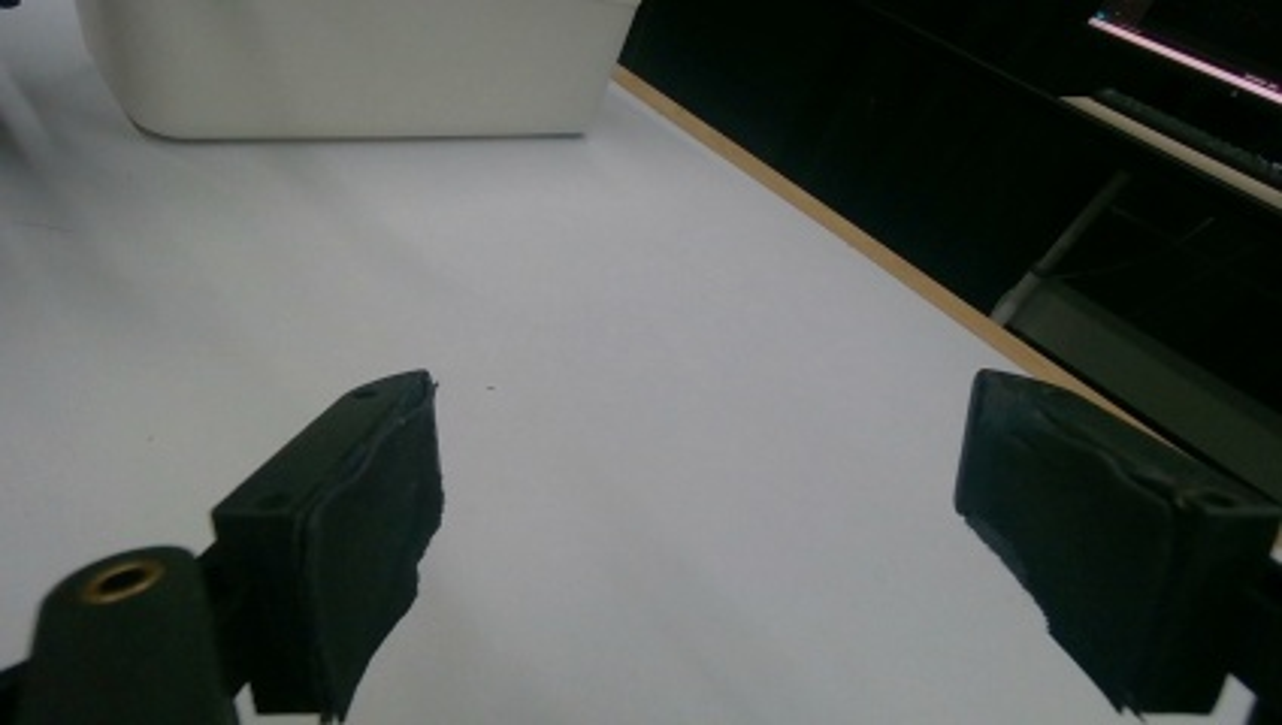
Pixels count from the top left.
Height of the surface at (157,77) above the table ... 30 mm
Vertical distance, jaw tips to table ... 103 mm
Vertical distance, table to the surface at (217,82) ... 31 mm
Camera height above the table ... 172 mm
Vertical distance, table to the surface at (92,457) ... 0 mm
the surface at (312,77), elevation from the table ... 36 mm
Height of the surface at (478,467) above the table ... 0 mm
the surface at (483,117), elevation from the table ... 17 mm
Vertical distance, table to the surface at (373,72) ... 40 mm
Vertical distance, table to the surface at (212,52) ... 44 mm
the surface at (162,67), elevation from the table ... 35 mm
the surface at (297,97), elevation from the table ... 26 mm
